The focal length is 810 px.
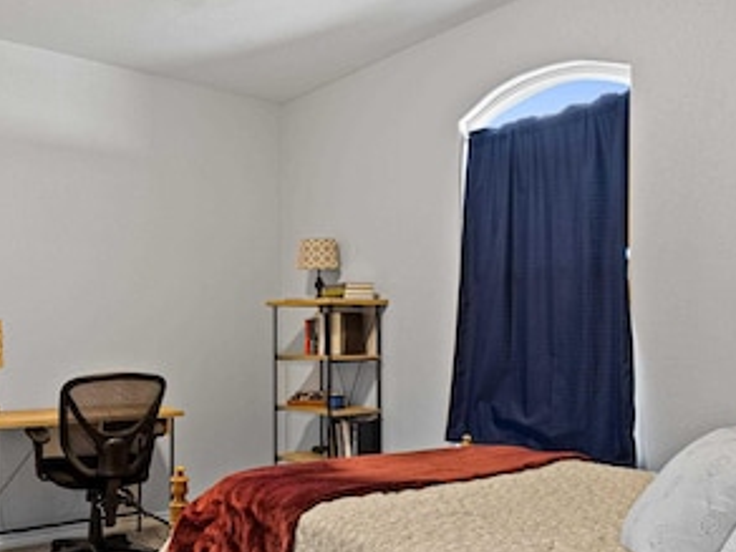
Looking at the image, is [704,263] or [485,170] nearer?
[704,263]

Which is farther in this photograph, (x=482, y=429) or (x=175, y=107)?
(x=175, y=107)

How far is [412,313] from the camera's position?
4289mm

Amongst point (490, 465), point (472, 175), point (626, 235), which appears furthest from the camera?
point (472, 175)

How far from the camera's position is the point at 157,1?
3.67m

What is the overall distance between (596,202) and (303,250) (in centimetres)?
173

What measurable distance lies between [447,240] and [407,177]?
17.8 inches

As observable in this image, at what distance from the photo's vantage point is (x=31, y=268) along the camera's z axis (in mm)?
4181

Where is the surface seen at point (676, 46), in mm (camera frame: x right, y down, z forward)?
(1125, -839, 3239)

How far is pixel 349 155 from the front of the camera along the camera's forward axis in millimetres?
4752

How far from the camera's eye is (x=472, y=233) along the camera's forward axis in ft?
13.0

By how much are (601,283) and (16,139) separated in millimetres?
2975

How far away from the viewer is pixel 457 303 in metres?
4.03

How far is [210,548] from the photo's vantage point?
7.57ft

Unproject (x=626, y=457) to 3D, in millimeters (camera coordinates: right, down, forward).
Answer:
(990, 711, 3253)

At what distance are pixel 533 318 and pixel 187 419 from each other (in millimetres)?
2194

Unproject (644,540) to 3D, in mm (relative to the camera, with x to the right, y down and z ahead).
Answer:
(558, 544, 1705)

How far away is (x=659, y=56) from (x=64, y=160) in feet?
9.66

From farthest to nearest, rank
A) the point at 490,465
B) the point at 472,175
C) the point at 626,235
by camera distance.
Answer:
1. the point at 472,175
2. the point at 626,235
3. the point at 490,465

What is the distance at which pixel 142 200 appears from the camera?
464cm

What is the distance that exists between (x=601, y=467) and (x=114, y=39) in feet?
10.1

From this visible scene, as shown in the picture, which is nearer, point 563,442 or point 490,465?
point 490,465

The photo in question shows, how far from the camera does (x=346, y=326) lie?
4401mm
